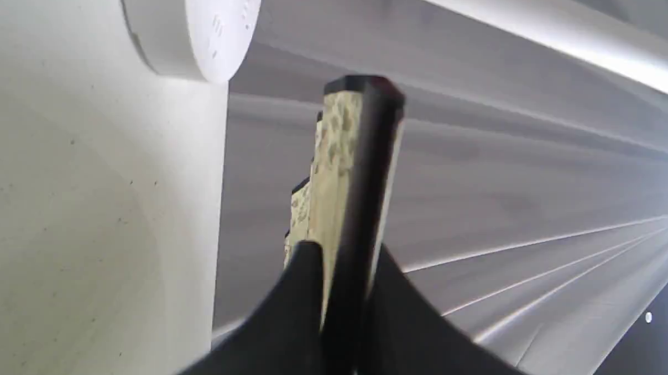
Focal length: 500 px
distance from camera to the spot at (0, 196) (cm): 18.4
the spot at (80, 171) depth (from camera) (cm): 23.2
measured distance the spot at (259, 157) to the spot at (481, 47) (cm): 58.7
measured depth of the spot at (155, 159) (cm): 30.9
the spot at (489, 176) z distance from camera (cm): 124.1
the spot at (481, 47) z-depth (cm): 111.6
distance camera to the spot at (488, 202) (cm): 126.2
